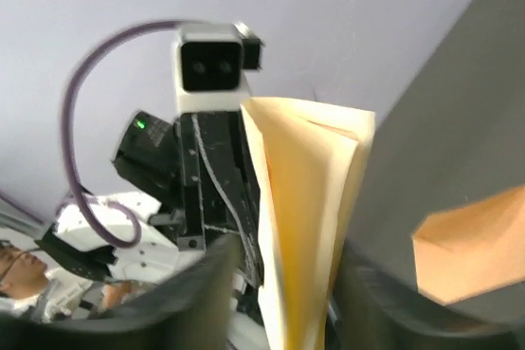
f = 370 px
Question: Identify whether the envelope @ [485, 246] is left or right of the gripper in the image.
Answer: The envelope @ [485, 246]? right.

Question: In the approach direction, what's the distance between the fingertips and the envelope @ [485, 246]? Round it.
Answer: It's 15 cm.

